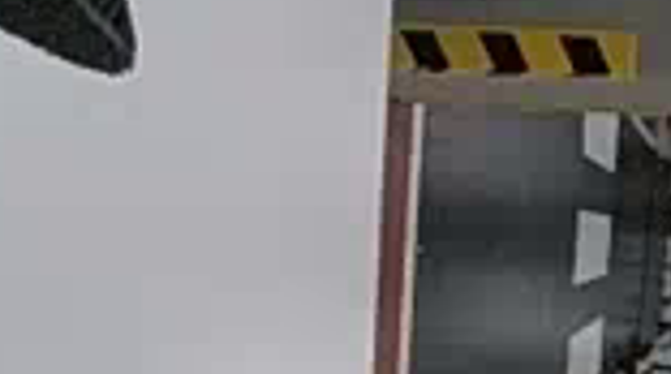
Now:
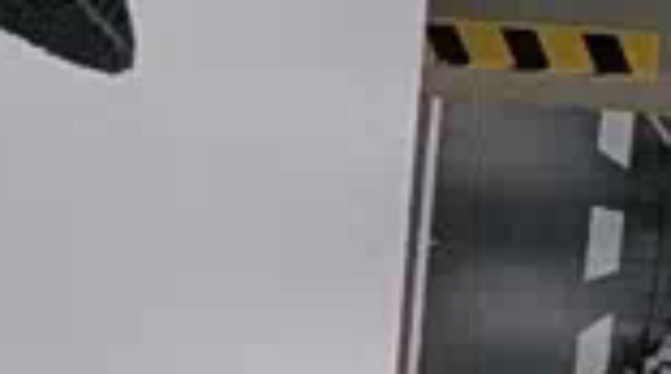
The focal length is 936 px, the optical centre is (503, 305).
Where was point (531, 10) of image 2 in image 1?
[507, 14]
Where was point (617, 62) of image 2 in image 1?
[595, 63]
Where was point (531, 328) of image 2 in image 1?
[520, 335]
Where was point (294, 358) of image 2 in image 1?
[262, 354]
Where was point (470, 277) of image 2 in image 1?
[458, 285]
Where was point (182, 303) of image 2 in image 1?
[142, 297]
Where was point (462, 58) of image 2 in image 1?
[441, 63]
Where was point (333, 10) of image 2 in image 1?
[291, 5]
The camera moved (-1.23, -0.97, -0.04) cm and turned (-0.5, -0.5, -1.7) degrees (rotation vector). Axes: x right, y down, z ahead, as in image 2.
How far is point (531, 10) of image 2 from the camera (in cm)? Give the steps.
Same point in image 1: (507, 14)
Lens distortion: small
Without the rotation = (507, 14) rotated by (0.5, 0.5, 1.7) degrees = (524, 5)
Disparity in x = 524 - 531 = -7 px, too small to triangulate
Depth by eye ~ 213.0 cm
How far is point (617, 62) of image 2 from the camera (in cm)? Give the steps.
Same point in image 1: (595, 63)
Lens distortion: small
Without the rotation = (595, 63) rotated by (0.5, 0.5, 1.7) degrees = (611, 57)
Disparity in x = 611 - 617 = -6 px, too small to triangulate
Depth by eye ~ 209.2 cm
